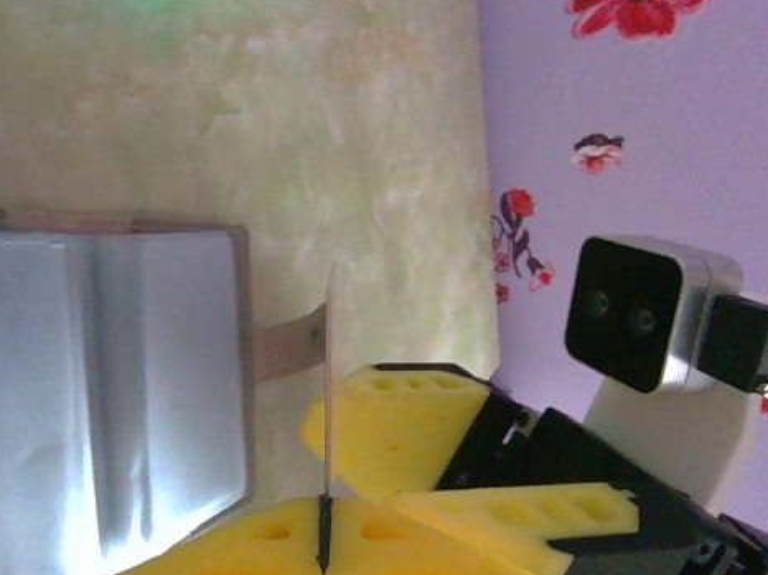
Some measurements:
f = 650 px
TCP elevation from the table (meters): 0.092
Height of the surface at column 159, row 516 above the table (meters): 0.000
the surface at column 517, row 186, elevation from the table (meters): 0.017
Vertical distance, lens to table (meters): 0.138
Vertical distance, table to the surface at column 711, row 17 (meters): 0.191
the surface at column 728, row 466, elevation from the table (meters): 0.150
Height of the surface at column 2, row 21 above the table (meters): 0.000
